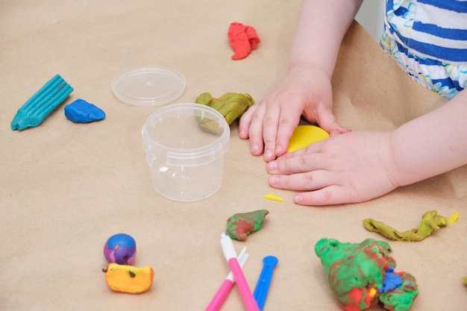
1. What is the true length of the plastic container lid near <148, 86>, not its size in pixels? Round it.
3 inches
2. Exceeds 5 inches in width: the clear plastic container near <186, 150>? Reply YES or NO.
NO
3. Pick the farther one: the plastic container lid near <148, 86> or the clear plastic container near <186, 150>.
the plastic container lid
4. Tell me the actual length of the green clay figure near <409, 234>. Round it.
2 inches
